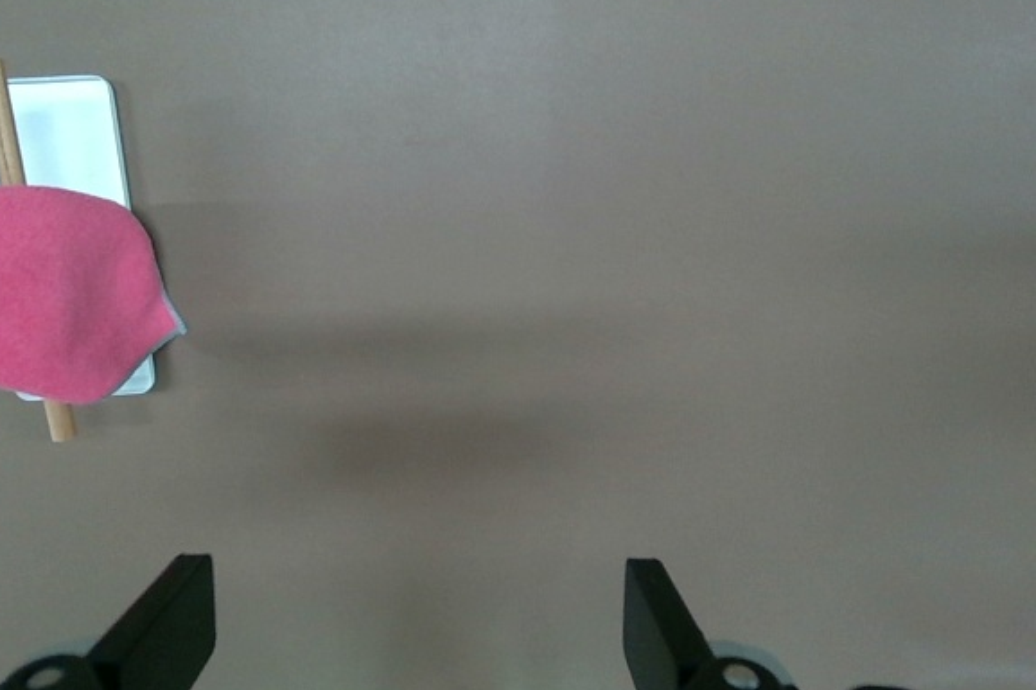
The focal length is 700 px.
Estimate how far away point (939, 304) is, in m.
0.57
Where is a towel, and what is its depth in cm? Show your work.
Pixel: (24, 288)
Edges: (29, 392), (38, 187)
Size in pixels = sqrt((38 - 29)^2 + (392 - 187)^2) = 205 px
True size ≈ 12.8 cm
Distance from the camera = focal length * true size / size in pixels = 700 * 12.8 / 205 = 43.7 cm
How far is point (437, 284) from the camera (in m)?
0.55
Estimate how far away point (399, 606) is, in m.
0.61
